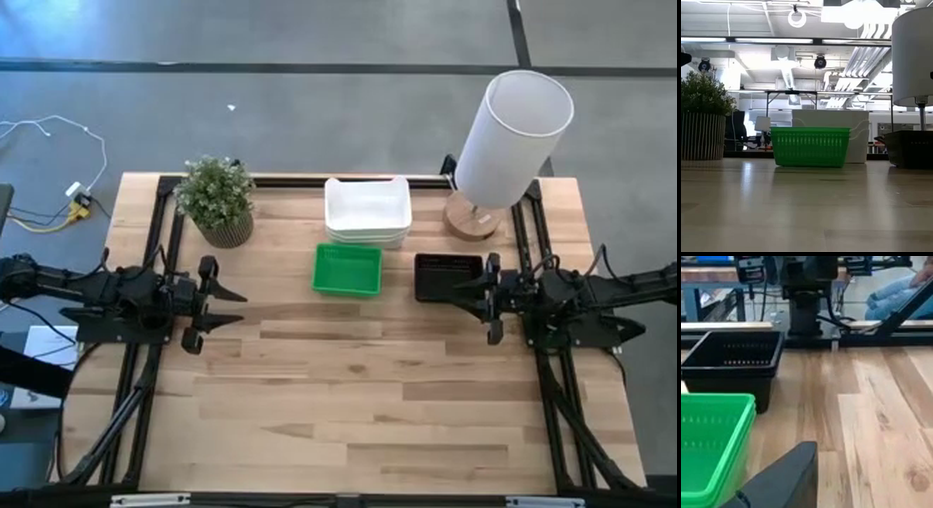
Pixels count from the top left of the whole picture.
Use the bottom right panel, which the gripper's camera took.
Q1. How far into the scene is the surface at <762, 280>, counting from the camera (cm)? Leave out the unit.
A1. 68.7

Q2. Need depth of the surface at <764, 262> from the camera. [cm] Leave out the unit.
A2. 66.4

Q3. Is the surface at <851, 352> more in the foreground than the surface at <897, 481>? True or false?
A3. false

Q4. Estimate depth: the surface at <918, 415>. [cm] Leave out the unit.
A4. 51.4

Q5. Between the surface at <692, 474> and the surface at <764, 262>, what's the distance (cm)? Leave out the unit.
A5. 38.4

Q6. At what distance from the camera does the surface at <690, 338> appear (cm)? Leave out the unit.
A6. 79.4

Q7. Give me the range from the camera to the surface at <692, 474>. [cm] Leave out the unit.
A7. 40.5

